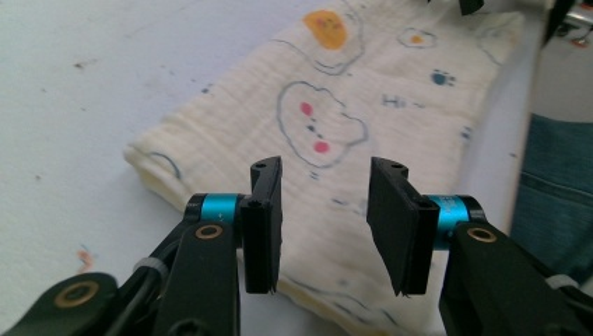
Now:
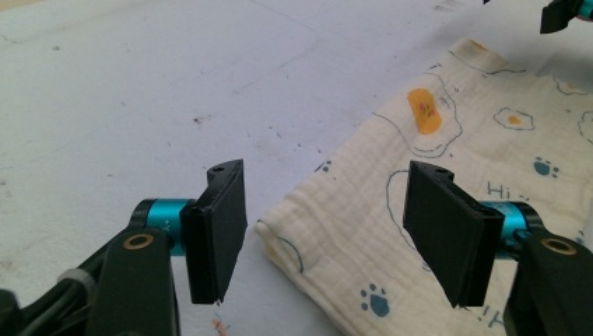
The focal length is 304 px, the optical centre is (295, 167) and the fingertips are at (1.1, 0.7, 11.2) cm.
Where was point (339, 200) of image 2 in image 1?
[218, 113]
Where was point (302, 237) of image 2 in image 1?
[175, 146]
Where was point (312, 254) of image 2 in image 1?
[190, 158]
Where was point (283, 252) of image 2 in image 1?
[152, 165]
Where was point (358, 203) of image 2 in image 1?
[243, 115]
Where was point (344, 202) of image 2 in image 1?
[225, 114]
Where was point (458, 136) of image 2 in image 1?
[359, 57]
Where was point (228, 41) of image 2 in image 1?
out of view
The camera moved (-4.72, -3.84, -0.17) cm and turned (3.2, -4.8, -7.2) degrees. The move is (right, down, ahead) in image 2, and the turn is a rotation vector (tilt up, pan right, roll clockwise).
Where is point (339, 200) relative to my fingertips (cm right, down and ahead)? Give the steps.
Same point in image 1: (218, 113)
Lens distortion: small
Corrected for the turn = (218, 113) rotated by (-3.2, 4.8, 7.2) degrees = (251, 124)
Shift in x = 251 − 339 = -88 px
Pixels from centre = 251 − 295 = -44 px
Depth = (focal length × move right − pixels from centre × move ahead) / shift = (304 × (-4.72) − (-44) × (-0.17)) / (-88) = (-1434.88 − 7.48) / (-88) = -1442.36 / (-88) = 16.4 cm
Right of the camera = (x − centre x) × depth / focal length = (339 − 295) × 16.4 / 304 = 2.4 cm
Down from the camera = (y − centre y) × depth / focal length = (200 − 167) × 16.4 / 304 = 1.8 cm
From the fingertips = (right, down, depth) − fingertips = (2.4, 1.8, 16.4) − (1.1, 0.7, 11.2) = (1.3, 1.1, 5.2) cm
Between the fingers? no
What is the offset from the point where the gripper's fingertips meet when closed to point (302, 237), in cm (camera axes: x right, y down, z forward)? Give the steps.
Same point in image 1: (175, 146)
Lens distortion: small
Corrected for the turn = (175, 146) rotated by (-3.2, 4.8, 7.2) degrees = (206, 151)
Shift in x = 206 − 302 = -96 px
Pixels from centre = 206 − 295 = -89 px
Depth = (focal length × move right − pixels from centre × move ahead) / shift = (304 × (-4.72) − (-89) × (-0.17)) / (-96) = (-1434.88 − 15.13) / (-96) = -1450.01 / (-96) = 15.1 cm
Right of the camera = (x − centre x) × depth / focal length = (302 − 295) × 15.1 / 304 = 0.3 cm
Down from the camera = (y − centre y) × depth / focal length = (237 − 167) × 15.1 / 304 = 3.5 cm
From the fingertips = (right, down, depth) − fingertips = (0.3, 3.5, 15.1) − (1.1, 0.7, 11.2) = (-0.8, 2.8, 3.9) cm
Between the fingers? no
